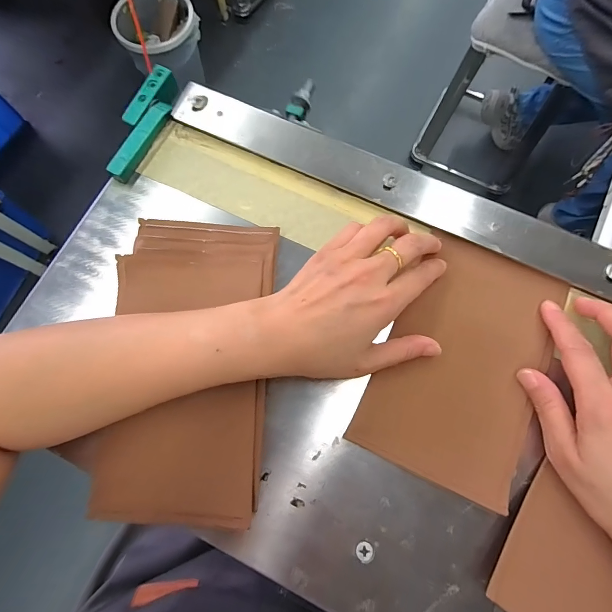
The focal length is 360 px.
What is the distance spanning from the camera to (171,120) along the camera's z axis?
32.5cm

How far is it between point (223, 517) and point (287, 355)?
0.389 ft

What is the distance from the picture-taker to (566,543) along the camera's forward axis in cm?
22.8

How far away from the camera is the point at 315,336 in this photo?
0.227 m

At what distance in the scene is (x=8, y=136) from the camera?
55.77 inches

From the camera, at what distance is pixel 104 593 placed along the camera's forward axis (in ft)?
1.341

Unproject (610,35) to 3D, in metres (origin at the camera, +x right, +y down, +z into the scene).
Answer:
(0.627, -0.556, 0.734)

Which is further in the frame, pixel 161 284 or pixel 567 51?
pixel 567 51

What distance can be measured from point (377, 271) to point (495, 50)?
3.319 feet

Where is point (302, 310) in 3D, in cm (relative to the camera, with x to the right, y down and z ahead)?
(-0.2, 0.3, 22.9)

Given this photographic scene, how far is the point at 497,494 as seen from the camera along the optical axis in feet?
0.796

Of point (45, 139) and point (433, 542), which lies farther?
point (45, 139)

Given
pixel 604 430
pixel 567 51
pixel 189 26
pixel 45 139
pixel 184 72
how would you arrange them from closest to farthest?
pixel 604 430
pixel 567 51
pixel 189 26
pixel 184 72
pixel 45 139

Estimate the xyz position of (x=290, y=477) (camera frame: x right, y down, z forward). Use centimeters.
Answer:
(-1.1, 12.2, 25.5)

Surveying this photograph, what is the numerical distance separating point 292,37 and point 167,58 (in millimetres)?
711

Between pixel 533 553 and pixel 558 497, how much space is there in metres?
0.040

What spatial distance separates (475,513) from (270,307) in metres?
0.198

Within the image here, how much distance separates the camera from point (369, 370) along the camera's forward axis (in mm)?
249

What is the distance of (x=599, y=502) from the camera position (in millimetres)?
211

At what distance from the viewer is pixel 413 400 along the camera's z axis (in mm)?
262

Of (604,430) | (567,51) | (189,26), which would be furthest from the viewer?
(189,26)

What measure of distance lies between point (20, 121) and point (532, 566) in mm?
1979
